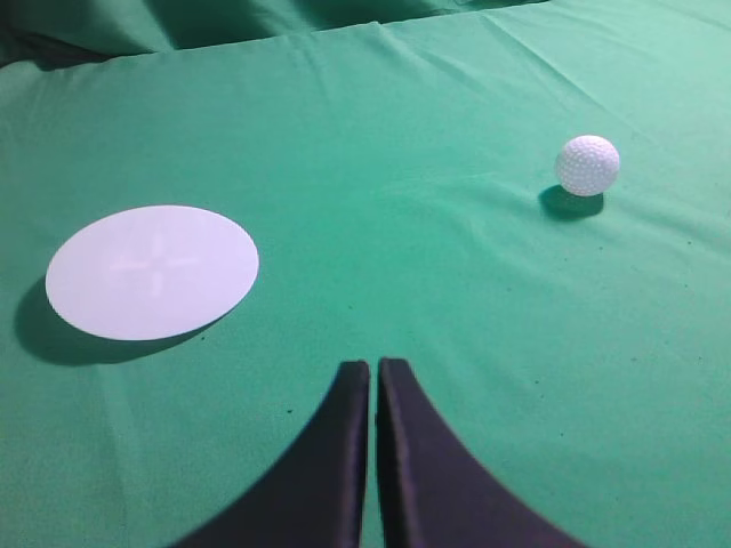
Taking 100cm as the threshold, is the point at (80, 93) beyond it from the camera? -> no
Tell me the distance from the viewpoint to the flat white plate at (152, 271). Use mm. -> 336mm
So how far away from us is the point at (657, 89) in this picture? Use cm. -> 50.6cm
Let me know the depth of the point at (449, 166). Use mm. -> 425mm
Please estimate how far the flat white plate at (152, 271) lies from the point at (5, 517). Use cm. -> 14.5cm
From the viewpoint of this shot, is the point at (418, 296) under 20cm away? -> no
